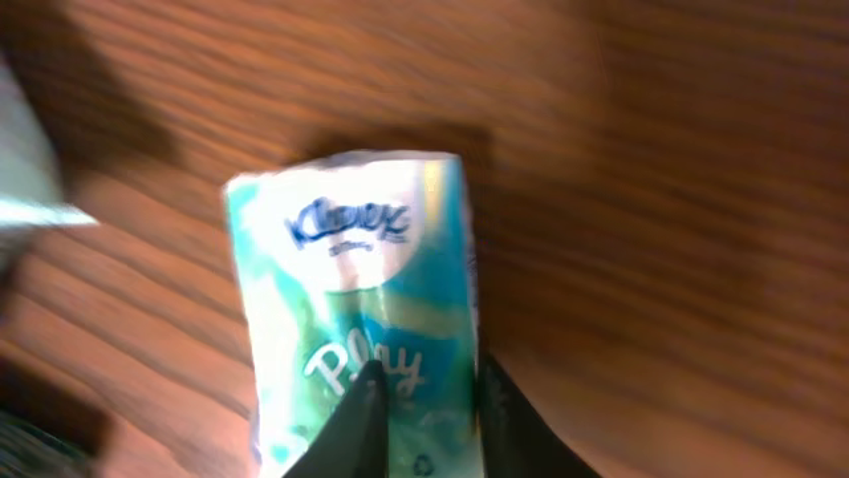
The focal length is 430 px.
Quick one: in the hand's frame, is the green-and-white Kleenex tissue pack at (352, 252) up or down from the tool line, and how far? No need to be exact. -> Up 3 cm.
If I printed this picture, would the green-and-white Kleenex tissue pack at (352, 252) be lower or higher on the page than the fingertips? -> Higher.
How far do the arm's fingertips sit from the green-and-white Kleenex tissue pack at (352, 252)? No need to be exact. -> 3 cm.
